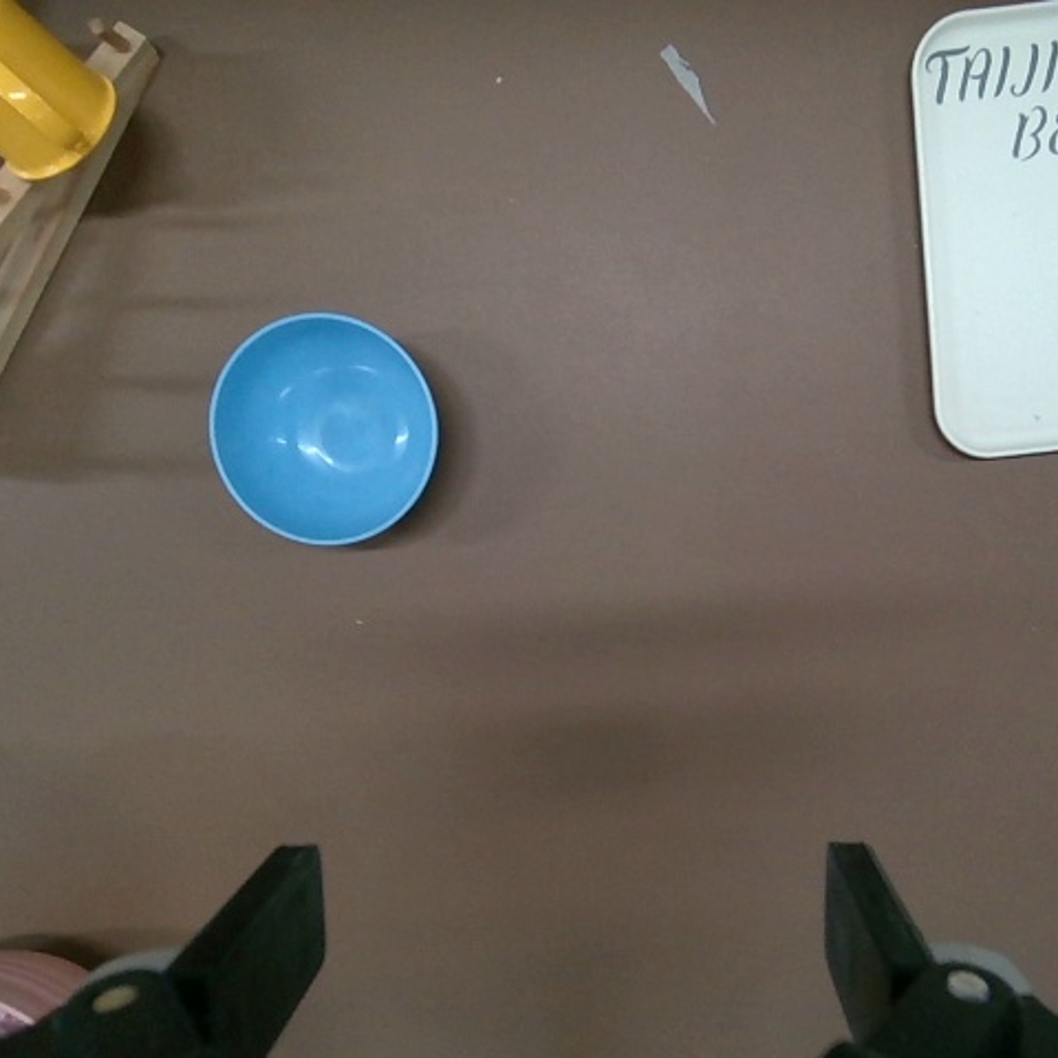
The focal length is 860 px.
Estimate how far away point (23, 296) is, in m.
0.527
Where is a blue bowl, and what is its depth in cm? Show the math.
Pixel: (322, 424)
Edge pixels: (324, 314), (324, 543)
Size in the image = 543 - 314 = 229 px
True size ≈ 13.5 cm
Depth = focal length * true size / size in the image = 860 * 13.5 / 229 = 50.7 cm
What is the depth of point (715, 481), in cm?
54.4
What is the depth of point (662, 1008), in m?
0.584
